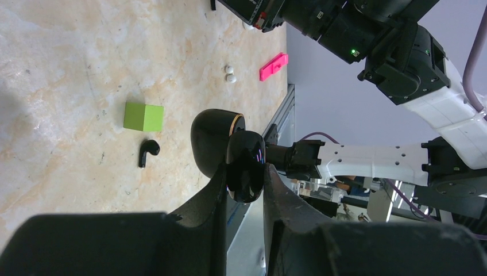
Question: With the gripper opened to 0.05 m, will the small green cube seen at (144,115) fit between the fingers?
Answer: Yes

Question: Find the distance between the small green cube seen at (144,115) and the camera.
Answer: Around 227 mm

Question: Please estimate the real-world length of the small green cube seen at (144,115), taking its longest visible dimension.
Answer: Around 34 mm

